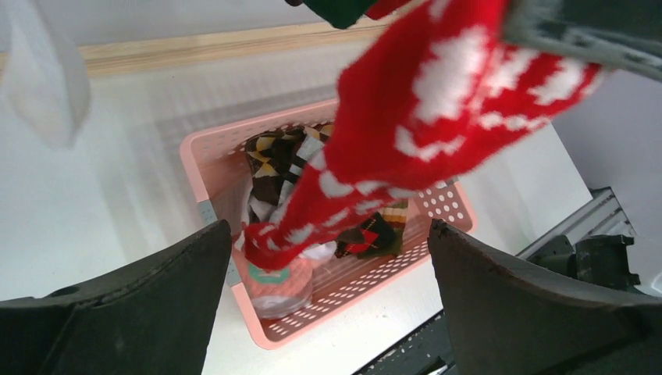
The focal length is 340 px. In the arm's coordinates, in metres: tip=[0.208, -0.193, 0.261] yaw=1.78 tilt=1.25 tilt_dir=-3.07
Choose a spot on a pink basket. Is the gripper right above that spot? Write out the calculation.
Pink basket: pixel (222, 191)
Spot straight below the gripper: (329, 228)
Error right in the image ≈ -0.033 m
Error up in the image ≈ 0.093 m
Image right, in the arm's axes = (cos(yaw), sin(yaw)) = (cos(1.78), sin(1.78)) = (-0.208, 0.978)
Image up, in the arm's axes = (-sin(yaw), cos(yaw)) = (-0.978, -0.208)
Move = error right × image right + error up × image up = -0.033 × (-0.208, 0.978) + 0.093 × (-0.978, -0.208) = (-0.084, -0.052) m
Target = tip + move = (0.208, -0.193) + (-0.084, -0.052) = (0.124, -0.245) m
Length of the move = √((-0.084)² + (-0.052)²) = 0.099 m
Lined up (within 0.02 m)? 0.099 ≥ 0.02, so no
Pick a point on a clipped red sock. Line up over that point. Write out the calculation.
Clipped red sock: pixel (446, 93)
Spot straight below the gripper: (329, 228)
Error right in the image ≈ -0.020 m (as if seen from straight overhead; perspective puts the point's pixel right of the landing spot)
Error up in the image ≈ -0.002 m
Image right, in the arm's axes = (cos(yaw), sin(yaw)) = (cos(1.78), sin(1.78)) = (-0.208, 0.978)
Image up, in the arm's axes = (-sin(yaw), cos(yaw)) = (-0.978, -0.208)
Move = error right × image right + error up × image up = -0.020 × (-0.208, 0.978) + (-0.002) × (-0.978, -0.208) = (0.006, -0.019) m
Target = tip + move = (0.208, -0.193) + (0.006, -0.019) = (0.214, -0.212) m
Length of the move = √(0.006² + (-0.019)²) = 0.01992 m
Lined up to begin with (within 0.02 m)? 0.01992 < 0.02, so yes
